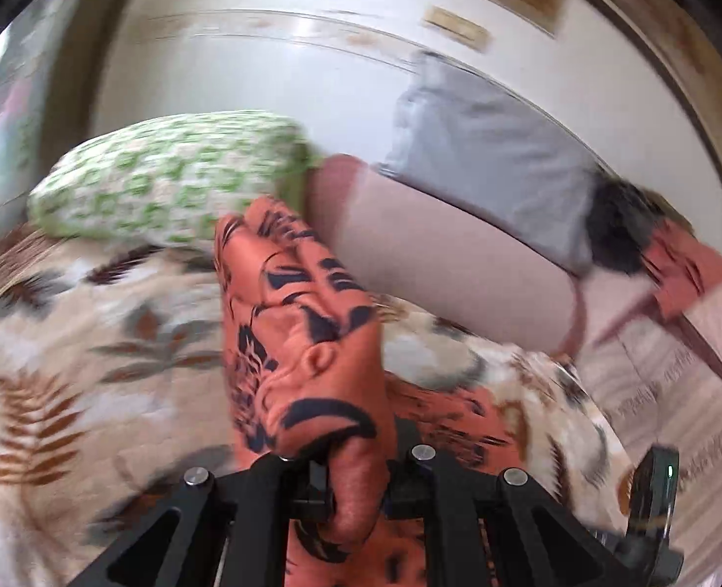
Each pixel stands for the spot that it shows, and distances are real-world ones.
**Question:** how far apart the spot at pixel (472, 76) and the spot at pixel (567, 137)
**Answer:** roughly 31.9 centimetres

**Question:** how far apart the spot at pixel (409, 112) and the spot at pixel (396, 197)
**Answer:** roughly 24.2 centimetres

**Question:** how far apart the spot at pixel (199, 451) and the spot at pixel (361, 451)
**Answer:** roughly 22.4 centimetres

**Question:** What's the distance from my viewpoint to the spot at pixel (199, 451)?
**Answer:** Estimated at 21.5 centimetres.

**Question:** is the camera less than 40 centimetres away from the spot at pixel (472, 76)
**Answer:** No.

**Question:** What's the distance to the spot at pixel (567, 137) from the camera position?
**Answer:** Looks like 62.4 centimetres.

